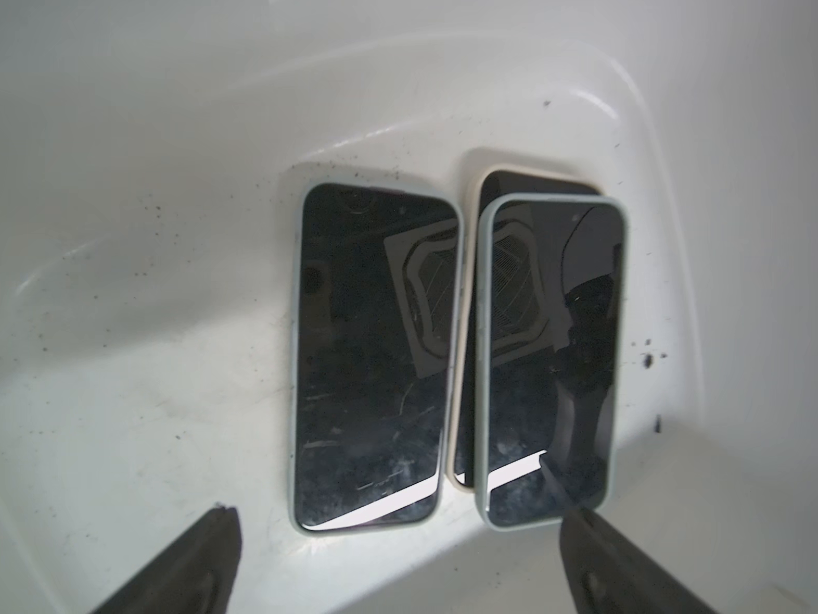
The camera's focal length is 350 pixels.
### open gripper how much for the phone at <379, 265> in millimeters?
about 71mm

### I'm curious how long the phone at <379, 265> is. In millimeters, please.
about 142mm

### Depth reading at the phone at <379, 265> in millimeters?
about 149mm

